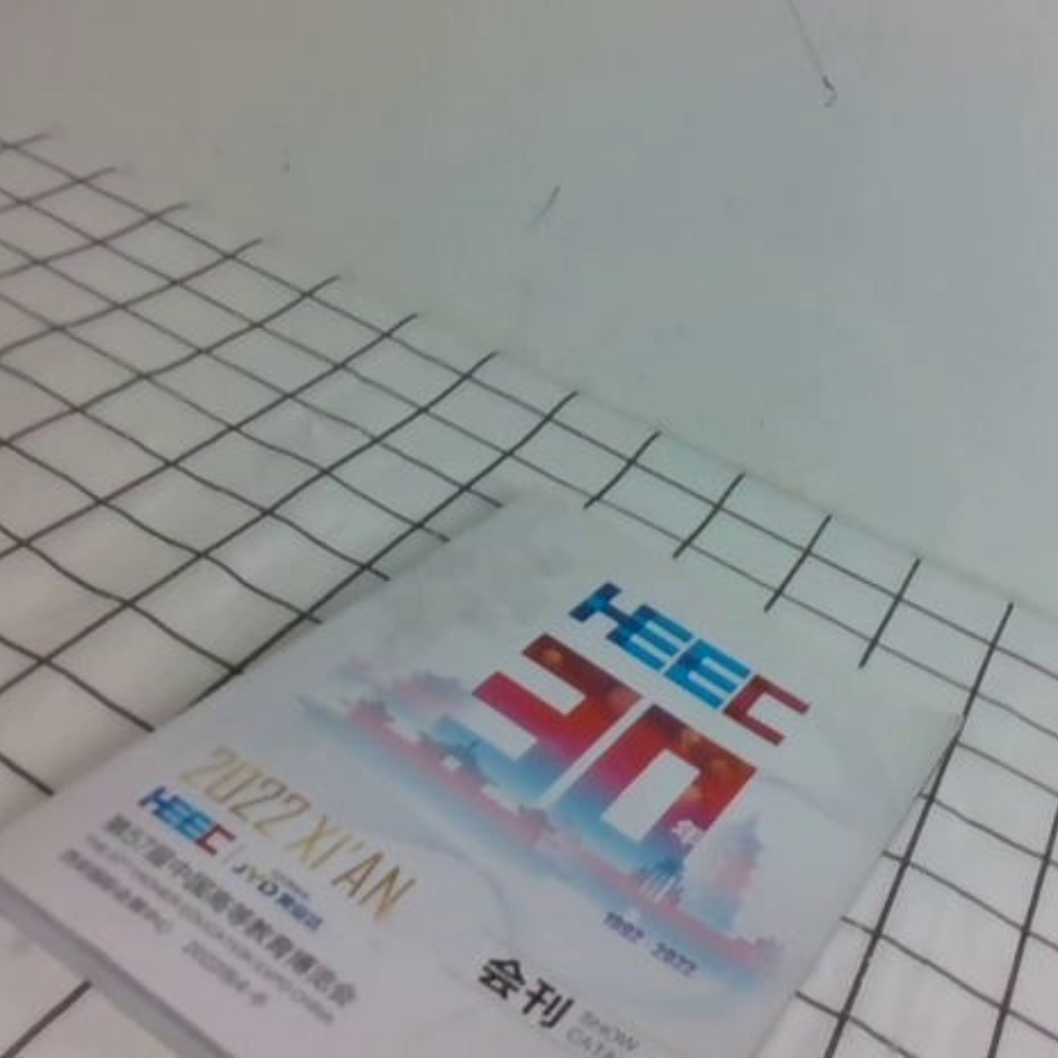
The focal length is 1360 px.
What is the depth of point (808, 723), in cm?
54.4
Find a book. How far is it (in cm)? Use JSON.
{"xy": [550, 806], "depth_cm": 47.0}
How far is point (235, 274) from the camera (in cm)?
72.1
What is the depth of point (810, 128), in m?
0.607
